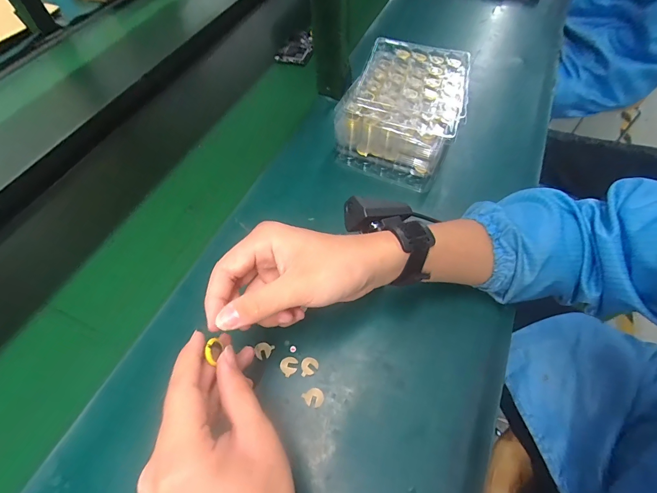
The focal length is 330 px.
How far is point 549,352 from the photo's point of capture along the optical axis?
464 mm

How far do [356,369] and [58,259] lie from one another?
1.069 m

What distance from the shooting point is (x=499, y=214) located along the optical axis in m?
0.322

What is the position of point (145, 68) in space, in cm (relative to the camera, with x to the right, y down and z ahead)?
(-50.3, -49.0, 92.0)

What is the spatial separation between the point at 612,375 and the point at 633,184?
0.843ft

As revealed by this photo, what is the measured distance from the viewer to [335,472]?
11.38 inches

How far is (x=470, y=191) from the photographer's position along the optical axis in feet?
1.483

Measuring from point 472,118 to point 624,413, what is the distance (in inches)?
17.23

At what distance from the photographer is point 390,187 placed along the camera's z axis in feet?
1.518

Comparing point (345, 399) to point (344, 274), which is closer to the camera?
point (344, 274)

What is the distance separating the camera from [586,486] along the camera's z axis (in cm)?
37.1

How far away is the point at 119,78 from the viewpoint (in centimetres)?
87.2

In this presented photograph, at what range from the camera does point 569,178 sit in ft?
2.396

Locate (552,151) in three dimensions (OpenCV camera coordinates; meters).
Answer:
(0.478, -0.202, 0.710)

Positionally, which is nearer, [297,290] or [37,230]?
[297,290]

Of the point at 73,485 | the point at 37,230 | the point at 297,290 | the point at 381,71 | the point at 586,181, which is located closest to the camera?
the point at 297,290

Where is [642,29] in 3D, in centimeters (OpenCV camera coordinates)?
(76.7, -52.9, 81.4)

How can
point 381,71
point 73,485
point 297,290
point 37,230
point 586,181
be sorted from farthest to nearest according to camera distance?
point 37,230
point 586,181
point 381,71
point 73,485
point 297,290

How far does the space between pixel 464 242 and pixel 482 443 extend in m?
0.181

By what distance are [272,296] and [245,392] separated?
0.069 meters

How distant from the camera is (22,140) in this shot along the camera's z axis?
81.8 cm

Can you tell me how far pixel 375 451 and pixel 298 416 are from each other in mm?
75
